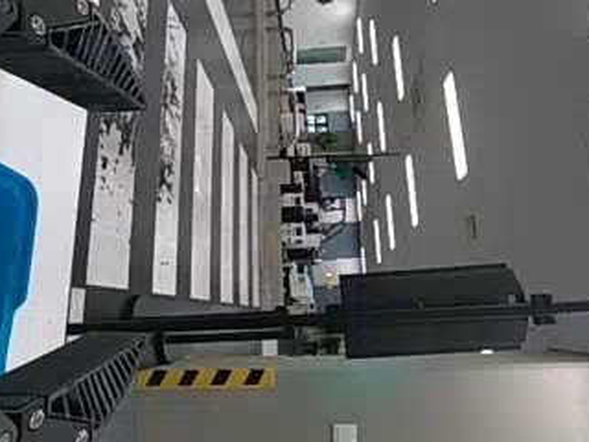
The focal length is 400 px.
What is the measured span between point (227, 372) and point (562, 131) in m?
2.612

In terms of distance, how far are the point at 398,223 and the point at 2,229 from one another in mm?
8312

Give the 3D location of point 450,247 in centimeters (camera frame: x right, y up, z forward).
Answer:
(200.2, -34.3, 516.1)

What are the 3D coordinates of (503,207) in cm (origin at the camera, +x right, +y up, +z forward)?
(186.4, 12.4, 356.8)

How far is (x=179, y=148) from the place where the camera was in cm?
320.0

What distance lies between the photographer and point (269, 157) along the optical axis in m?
7.442

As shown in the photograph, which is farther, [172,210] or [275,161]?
[275,161]

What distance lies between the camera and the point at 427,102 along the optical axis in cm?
580.5

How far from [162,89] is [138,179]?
84.0 centimetres

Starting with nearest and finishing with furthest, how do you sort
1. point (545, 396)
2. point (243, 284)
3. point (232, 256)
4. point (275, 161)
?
point (545, 396) < point (232, 256) < point (243, 284) < point (275, 161)

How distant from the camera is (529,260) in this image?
315.1 centimetres

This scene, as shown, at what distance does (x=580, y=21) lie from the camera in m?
2.390

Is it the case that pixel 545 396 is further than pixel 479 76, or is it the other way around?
pixel 479 76

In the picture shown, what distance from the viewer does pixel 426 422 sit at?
2099 millimetres

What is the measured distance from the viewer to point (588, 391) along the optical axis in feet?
6.790

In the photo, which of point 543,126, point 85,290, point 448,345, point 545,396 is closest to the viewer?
point 448,345

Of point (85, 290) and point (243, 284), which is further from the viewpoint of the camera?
point (243, 284)

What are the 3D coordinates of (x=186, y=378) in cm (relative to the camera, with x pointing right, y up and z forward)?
(-61.2, -89.4, 226.0)

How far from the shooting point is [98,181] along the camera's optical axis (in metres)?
1.998

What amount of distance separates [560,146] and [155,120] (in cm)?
275.0

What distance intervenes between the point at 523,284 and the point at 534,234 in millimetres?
469

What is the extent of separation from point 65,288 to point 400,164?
8040 millimetres

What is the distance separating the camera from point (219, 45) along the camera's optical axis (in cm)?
472.0
